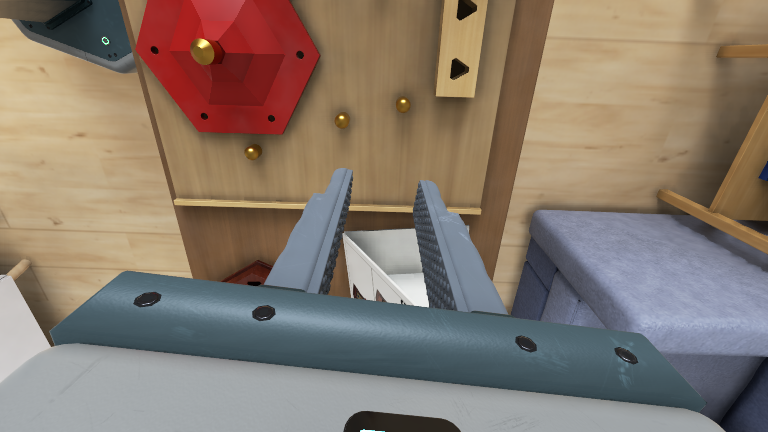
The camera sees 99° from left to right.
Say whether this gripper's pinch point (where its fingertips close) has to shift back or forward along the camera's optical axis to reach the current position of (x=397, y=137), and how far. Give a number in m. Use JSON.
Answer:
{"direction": "forward", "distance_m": 0.225}

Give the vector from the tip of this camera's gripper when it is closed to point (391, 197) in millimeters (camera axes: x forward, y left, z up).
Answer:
(262, -11, 12)

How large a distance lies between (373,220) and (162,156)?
308 mm

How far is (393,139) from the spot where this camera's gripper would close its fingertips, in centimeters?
24.2

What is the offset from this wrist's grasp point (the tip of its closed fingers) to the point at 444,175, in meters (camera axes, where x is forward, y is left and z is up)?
(0.247, -0.084, 0.041)

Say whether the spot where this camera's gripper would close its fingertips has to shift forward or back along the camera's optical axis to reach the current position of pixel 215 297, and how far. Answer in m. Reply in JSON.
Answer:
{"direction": "back", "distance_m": 0.136}

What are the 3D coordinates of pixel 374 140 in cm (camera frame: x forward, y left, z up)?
(43.4, 1.3, 10.0)

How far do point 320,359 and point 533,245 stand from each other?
1.388 meters

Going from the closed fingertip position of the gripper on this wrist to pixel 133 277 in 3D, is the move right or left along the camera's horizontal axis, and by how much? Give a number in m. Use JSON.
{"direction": "left", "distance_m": 0.056}

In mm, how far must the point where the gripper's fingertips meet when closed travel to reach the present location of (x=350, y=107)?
246

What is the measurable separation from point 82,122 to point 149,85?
43.80 inches

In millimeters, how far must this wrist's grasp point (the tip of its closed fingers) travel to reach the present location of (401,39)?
260

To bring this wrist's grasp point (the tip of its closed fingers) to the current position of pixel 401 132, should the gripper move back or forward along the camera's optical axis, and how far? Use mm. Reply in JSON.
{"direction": "forward", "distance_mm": 222}

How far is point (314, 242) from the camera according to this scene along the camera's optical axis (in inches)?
4.64

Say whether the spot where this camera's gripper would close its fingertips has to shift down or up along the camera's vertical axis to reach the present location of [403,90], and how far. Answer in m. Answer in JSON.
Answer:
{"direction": "up", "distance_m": 0.141}

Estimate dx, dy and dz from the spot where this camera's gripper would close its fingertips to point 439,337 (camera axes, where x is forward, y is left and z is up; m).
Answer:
(-0.136, -0.012, -0.042)

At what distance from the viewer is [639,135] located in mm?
1176

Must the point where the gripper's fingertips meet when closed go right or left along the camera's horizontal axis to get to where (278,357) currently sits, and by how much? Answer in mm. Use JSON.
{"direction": "left", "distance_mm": 20}

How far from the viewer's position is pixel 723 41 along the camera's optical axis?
104.5cm

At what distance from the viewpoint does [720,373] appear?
110.6 centimetres
